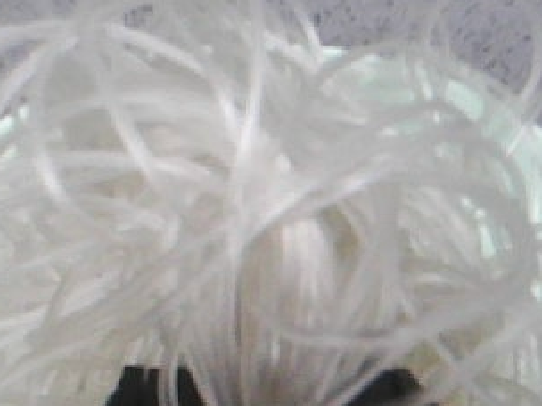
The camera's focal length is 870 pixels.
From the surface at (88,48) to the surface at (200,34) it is 2.1 cm.
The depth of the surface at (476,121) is 19.9 cm.
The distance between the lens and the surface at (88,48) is 14.5 cm.
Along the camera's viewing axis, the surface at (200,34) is 15.5 cm out.
